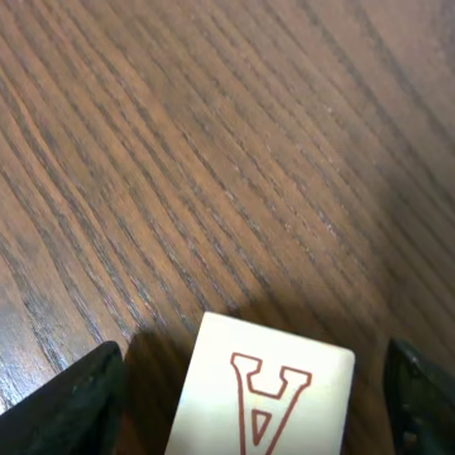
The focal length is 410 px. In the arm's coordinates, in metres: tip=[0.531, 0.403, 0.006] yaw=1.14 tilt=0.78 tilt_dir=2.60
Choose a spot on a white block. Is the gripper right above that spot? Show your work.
White block: at (263, 405)
Spot straight below the gripper: (245, 376)
Offset right in the image ≈ 0.001 m
Offset up in the image ≈ -0.005 m
Image right, in the arm's axes = (cos(yaw), sin(yaw)) = (cos(1.14), sin(1.14)) = (0.418, 0.909)
Image up, in the arm's axes = (-sin(yaw), cos(yaw)) = (-0.909, 0.418)
Move = offset right × image right + offset up × image up = 0.001 × (0.418, 0.909) + (-0.005) × (-0.909, 0.418) = (0.005, -0.001) m
Target = tip + move = (0.531, 0.403) + (0.005, -0.001) = (0.536, 0.402) m
Length of the move = √(0.005² + (-0.001)²) = 0.005 m
Lined up (within 0.02 m)? 0.005 < 0.02, so yes
